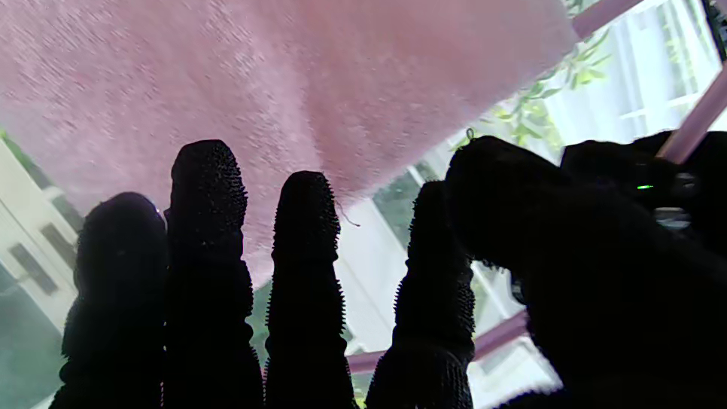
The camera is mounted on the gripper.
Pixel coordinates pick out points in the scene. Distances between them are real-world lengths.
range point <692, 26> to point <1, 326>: 121.7 centimeters
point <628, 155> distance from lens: 21.2 centimeters
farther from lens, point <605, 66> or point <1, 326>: point <605, 66>
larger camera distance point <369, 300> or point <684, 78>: point <684, 78>
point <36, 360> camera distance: 47.0 centimeters
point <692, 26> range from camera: 83.0 centimeters
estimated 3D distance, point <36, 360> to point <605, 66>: 100.9 centimeters
